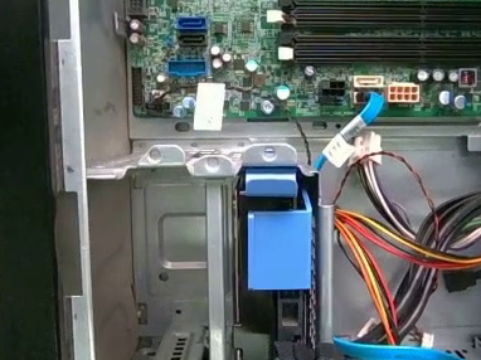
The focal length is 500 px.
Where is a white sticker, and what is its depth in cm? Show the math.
Position in the image: (208, 116)
Edges: (207, 129), (211, 83)
Span in the image = √((211 - 207)² + (129 - 83)²) = 46 px
Physical span ≈ 2.3 cm
Distance from the camera = focal length · physical span / span in the image = 500 · 2.3 / 46 = 25.0 cm
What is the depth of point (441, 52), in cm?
29.4
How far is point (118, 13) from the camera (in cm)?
27.9
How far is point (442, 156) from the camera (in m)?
0.318
